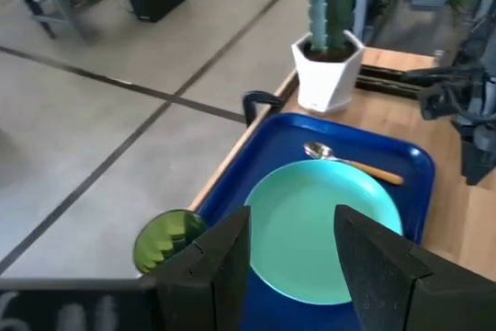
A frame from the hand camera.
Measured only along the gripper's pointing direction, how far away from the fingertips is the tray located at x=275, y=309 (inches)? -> Roughly 9.6 inches
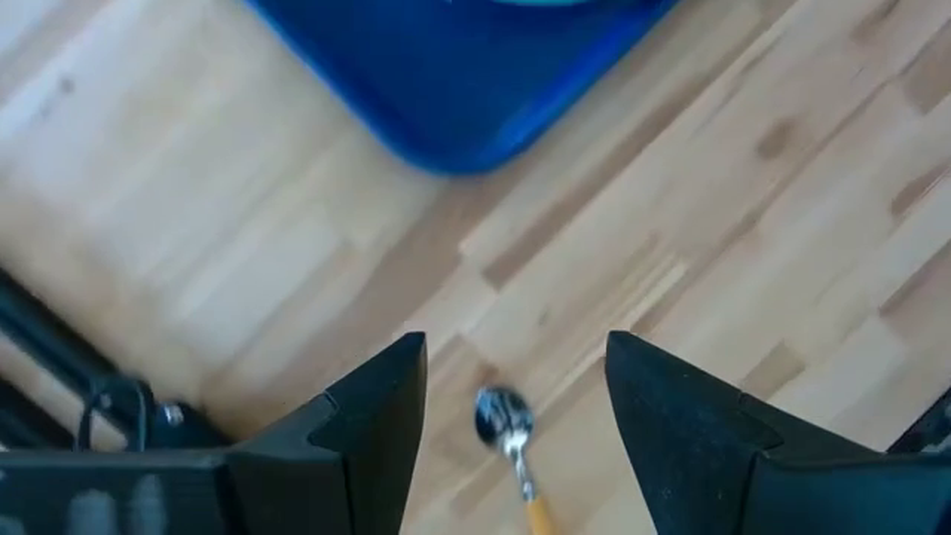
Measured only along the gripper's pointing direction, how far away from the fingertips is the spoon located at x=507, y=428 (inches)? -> Roughly 8.0 inches
